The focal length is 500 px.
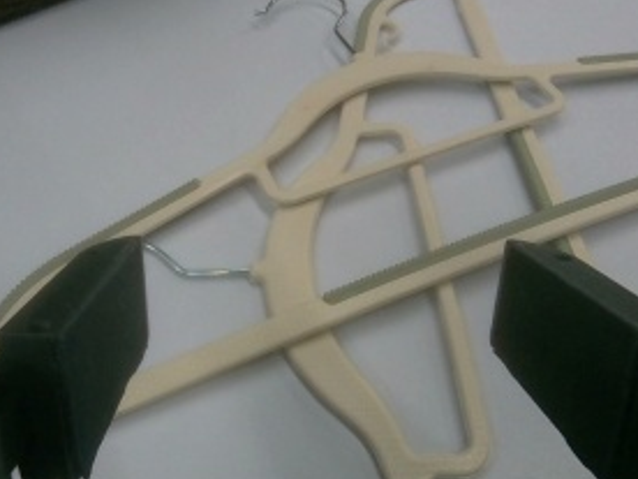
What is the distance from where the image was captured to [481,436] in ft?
0.550

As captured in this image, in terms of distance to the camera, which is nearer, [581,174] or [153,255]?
[153,255]

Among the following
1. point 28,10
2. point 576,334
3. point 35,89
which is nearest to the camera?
point 576,334

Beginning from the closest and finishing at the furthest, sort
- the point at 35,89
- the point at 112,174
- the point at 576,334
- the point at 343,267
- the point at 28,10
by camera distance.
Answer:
the point at 576,334 < the point at 343,267 < the point at 112,174 < the point at 35,89 < the point at 28,10

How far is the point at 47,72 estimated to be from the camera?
0.882ft

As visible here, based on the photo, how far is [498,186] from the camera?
0.759 ft

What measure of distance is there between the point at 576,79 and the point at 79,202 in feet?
0.849

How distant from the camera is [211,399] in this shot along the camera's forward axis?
17.2 cm

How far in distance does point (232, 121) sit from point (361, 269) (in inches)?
4.13

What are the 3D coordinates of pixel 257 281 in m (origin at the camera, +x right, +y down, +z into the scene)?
(-0.025, 0.016, 0.199)

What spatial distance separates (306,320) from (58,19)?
254 millimetres

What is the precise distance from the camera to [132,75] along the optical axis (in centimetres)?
26.9

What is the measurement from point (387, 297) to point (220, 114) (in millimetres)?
129

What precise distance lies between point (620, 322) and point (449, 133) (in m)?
0.189

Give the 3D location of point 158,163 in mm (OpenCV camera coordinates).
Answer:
(-77, -36, 233)

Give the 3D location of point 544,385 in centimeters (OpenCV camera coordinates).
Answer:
(3.8, 2.4, 8.8)

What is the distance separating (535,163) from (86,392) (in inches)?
8.67

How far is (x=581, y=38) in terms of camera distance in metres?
0.296

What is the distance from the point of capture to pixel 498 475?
16.4 cm

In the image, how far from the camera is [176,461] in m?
0.160

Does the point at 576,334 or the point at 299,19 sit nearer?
the point at 576,334

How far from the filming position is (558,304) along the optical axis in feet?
0.277

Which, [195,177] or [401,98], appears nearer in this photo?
[195,177]
